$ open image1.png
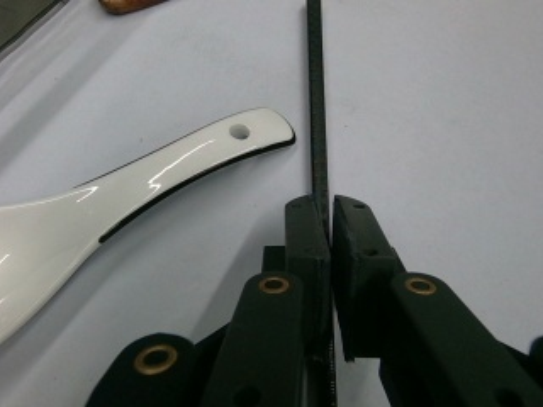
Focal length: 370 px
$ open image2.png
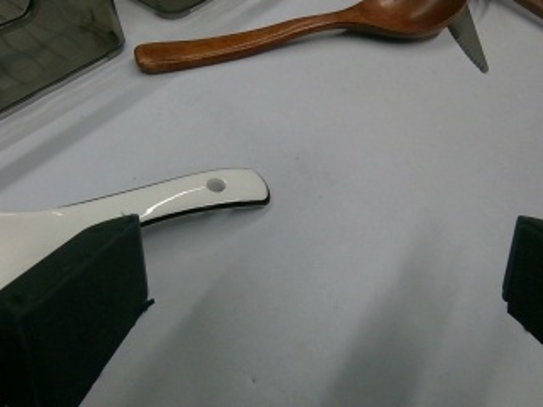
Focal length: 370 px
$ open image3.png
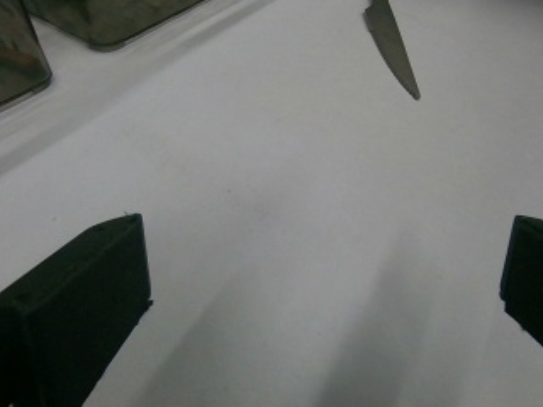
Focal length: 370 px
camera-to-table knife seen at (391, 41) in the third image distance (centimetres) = 23.6
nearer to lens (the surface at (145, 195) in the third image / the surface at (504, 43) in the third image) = surface at (145, 195) in the third image
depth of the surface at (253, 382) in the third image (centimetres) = 10.9
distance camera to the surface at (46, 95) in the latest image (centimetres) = 17.2
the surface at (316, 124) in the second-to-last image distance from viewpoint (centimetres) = 16.3
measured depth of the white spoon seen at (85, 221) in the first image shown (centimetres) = 10.1
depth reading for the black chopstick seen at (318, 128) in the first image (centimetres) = 12.7
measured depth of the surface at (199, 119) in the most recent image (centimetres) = 17.4
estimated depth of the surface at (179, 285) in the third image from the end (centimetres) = 10.5
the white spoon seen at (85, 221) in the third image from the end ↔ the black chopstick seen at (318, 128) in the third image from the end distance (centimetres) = 7.8
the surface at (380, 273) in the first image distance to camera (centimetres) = 7.2
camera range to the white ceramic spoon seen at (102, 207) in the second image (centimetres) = 11.9
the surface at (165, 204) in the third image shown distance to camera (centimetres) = 14.3
